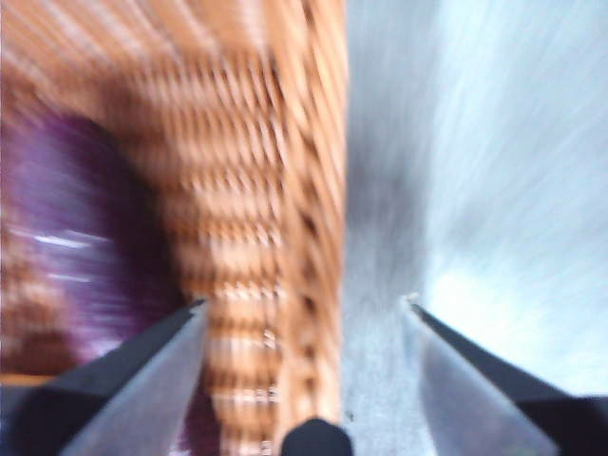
Along where the gripper points, the separation between its tips and the woven brown basket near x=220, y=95 is 6.9 cm.
The TCP, moving up or down in the tool frame to center on the woven brown basket, needs to go 5.9 cm up.
Relative to the gripper, the woven brown basket is on the left.
